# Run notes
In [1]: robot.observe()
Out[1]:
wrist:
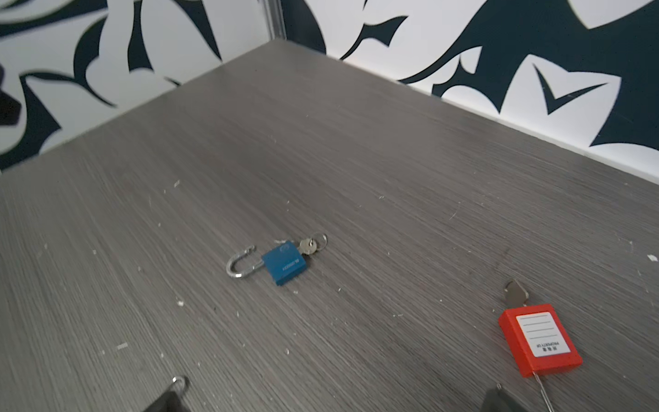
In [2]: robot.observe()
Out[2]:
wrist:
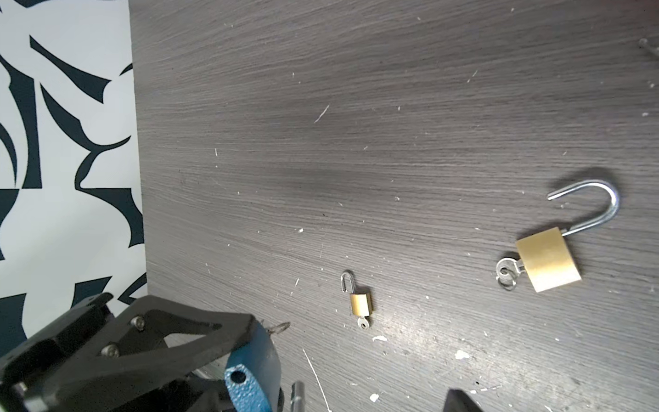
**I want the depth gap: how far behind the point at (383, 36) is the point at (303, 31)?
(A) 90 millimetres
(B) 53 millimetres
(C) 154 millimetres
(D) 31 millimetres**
B

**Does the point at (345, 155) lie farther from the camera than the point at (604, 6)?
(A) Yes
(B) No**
A

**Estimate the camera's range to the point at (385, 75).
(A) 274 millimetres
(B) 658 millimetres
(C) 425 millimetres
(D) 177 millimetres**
A

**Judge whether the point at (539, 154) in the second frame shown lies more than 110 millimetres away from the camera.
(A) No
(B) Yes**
B

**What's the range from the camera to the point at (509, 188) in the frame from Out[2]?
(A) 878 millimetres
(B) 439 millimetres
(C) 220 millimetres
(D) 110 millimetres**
C

